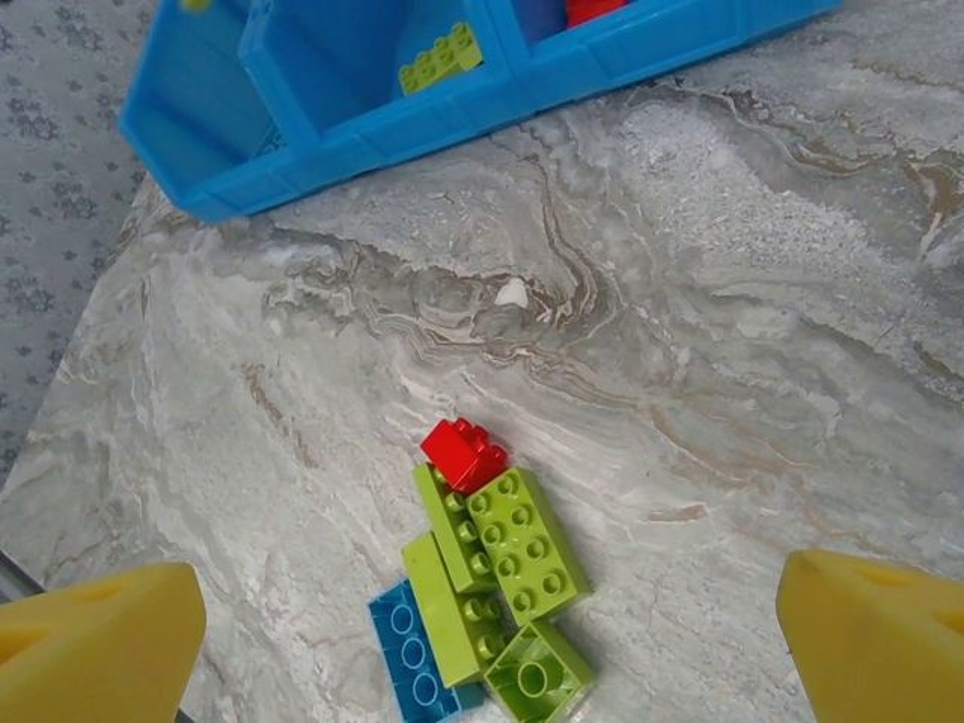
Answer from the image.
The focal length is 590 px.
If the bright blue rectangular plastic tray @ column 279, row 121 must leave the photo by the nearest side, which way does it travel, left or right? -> Left
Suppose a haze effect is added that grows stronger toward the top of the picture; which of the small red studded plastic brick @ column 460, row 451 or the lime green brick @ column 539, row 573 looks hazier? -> The small red studded plastic brick
